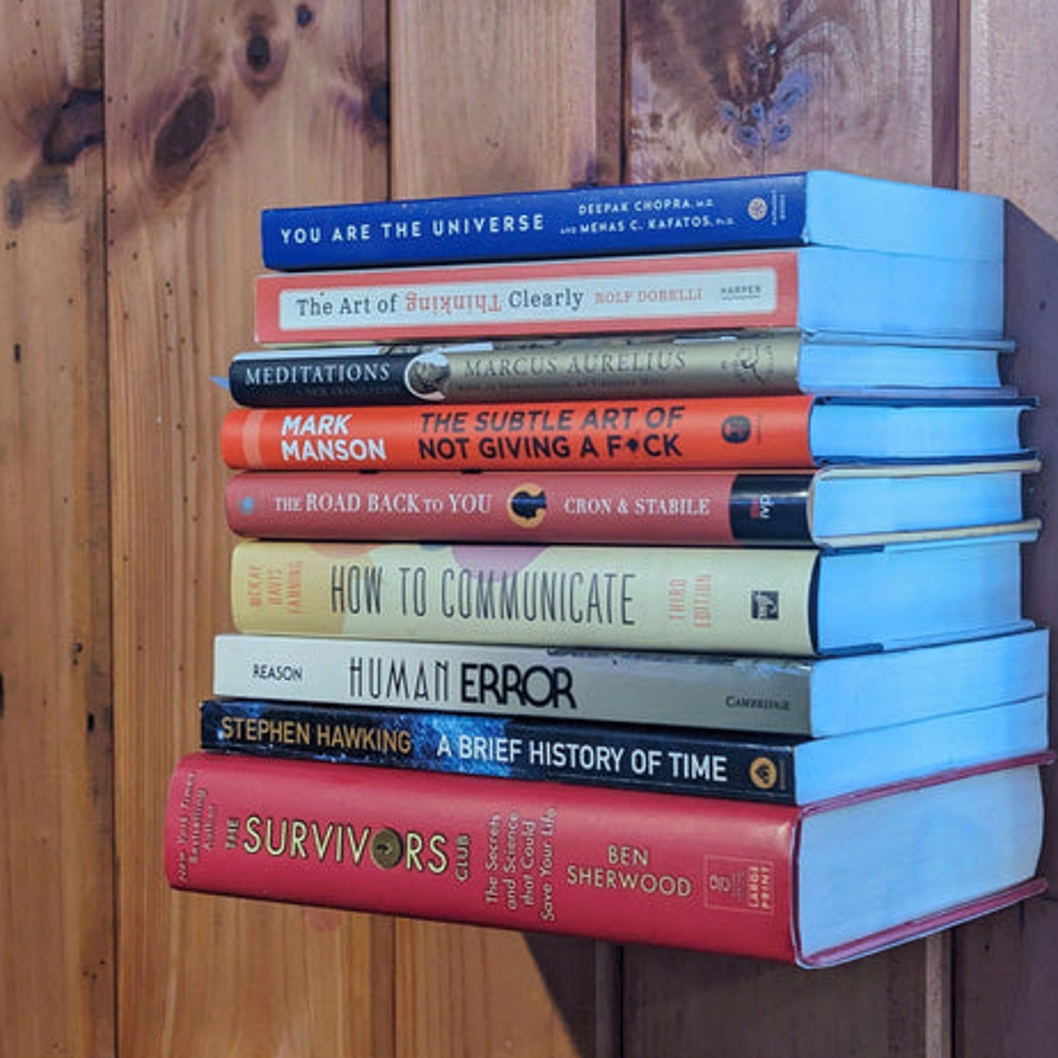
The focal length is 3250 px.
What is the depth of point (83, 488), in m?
1.30
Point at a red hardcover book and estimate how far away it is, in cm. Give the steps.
Position in the image: (612, 850)
Endpoints: (166, 837), (1031, 871)
Apparent size = sqrt((1031 - 166)^2 + (871 - 837)^2) = 866 px
True size ≈ 27.3 cm
Distance from the camera = focal length * true size / apparent size = 3250 * 27.3 / 866 = 102.5 cm
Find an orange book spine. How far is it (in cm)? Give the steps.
Position in the image: (527, 433)
Endpoints: (220, 438), (807, 433)
Apparent size = sqrt((807 - 220)^2 + (438 - 433)^2) = 587 px
True size ≈ 18.8 cm
Distance from the camera = focal length * true size / apparent size = 3250 * 18.8 / 587 = 104.1 cm
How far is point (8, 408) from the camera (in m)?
1.32
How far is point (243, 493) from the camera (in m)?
1.11
